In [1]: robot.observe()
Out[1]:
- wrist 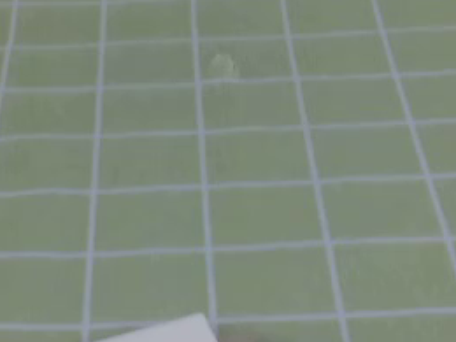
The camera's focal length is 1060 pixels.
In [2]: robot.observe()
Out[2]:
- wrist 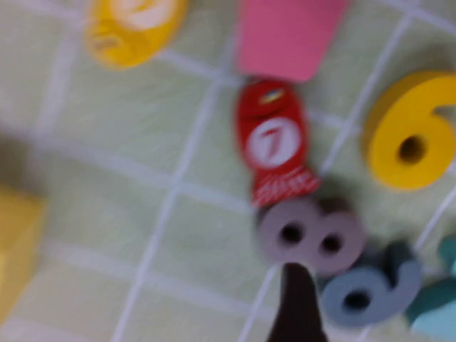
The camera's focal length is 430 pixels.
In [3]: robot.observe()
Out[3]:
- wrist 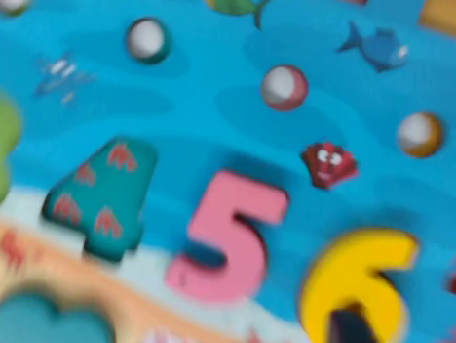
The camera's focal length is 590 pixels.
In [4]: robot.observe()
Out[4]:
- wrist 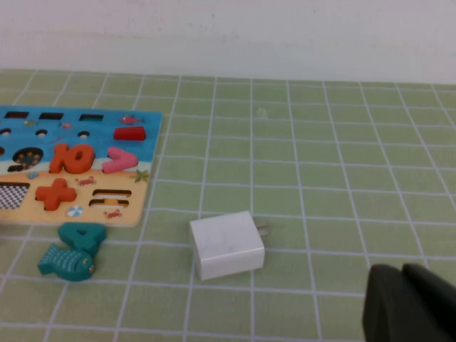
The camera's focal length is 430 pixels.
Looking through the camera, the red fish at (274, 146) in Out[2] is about 13.4 cm away.
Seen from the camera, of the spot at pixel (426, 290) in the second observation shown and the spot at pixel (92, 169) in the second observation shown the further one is the spot at pixel (426, 290) in the second observation shown.
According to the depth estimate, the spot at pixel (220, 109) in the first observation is 49.2 cm from the camera.
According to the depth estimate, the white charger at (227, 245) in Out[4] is 34.8 cm from the camera.
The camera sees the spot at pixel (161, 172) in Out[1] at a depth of 45.9 cm.
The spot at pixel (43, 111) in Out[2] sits 13.9 cm from the camera.
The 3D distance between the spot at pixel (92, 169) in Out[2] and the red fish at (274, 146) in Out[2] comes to 6.2 cm.
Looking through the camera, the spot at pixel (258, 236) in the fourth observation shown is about 35.6 cm away.
